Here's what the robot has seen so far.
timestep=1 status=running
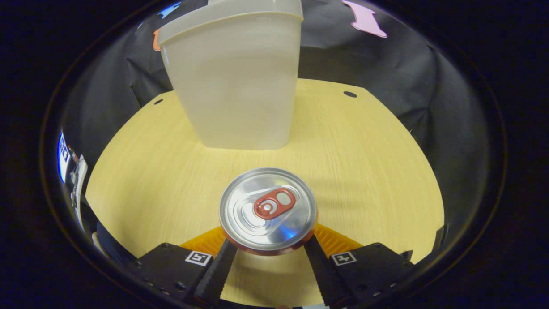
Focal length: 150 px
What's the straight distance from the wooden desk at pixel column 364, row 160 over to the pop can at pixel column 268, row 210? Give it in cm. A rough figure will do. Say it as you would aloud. twenty-three centimetres
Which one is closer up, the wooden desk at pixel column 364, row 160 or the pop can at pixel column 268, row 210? the pop can
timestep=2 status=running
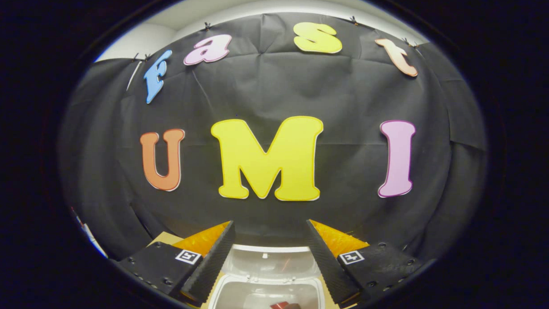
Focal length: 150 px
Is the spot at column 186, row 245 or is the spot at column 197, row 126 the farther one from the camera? the spot at column 197, row 126
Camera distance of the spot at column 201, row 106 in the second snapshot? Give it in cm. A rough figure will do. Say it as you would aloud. forty-four centimetres
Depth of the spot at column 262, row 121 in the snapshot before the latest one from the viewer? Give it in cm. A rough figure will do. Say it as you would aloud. twenty-one centimetres
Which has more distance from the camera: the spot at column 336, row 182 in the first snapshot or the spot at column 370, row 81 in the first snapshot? the spot at column 370, row 81 in the first snapshot
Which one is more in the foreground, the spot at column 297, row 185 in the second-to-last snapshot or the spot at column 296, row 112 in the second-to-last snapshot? the spot at column 297, row 185 in the second-to-last snapshot
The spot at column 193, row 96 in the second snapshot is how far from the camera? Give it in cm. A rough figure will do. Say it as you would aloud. forty-four centimetres
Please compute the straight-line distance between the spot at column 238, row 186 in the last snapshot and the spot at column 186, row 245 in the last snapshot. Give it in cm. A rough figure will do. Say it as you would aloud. thirty-eight centimetres
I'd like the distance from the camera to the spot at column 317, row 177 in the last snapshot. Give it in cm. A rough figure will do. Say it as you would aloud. forty-two centimetres
